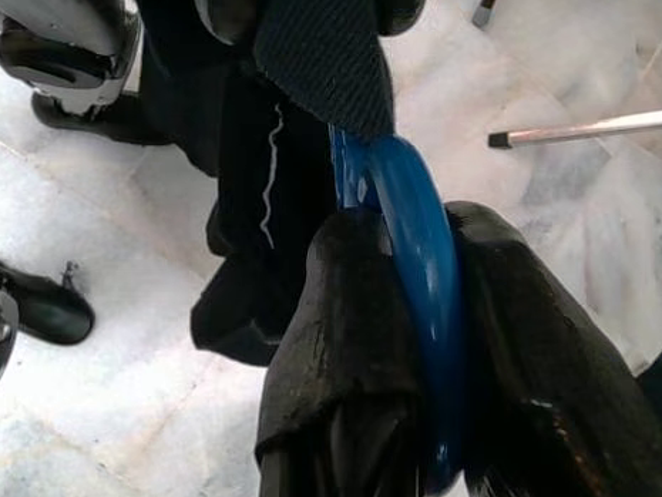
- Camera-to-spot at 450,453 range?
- about 6.3 centimetres
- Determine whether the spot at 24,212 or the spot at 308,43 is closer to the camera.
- the spot at 308,43
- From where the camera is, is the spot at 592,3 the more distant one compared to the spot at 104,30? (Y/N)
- Y
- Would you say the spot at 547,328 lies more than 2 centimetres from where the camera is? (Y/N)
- Y
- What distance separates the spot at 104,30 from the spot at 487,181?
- about 65.3 centimetres
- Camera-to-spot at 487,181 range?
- about 90.6 centimetres
